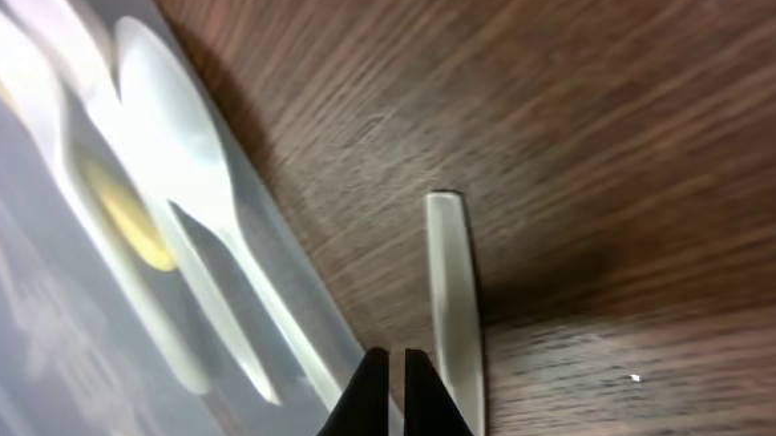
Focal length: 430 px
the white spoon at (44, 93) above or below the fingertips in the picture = above
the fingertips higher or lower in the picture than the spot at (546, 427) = higher
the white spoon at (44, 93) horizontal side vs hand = left
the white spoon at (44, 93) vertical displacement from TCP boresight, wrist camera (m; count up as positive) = 0.05
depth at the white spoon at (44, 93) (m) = 0.13
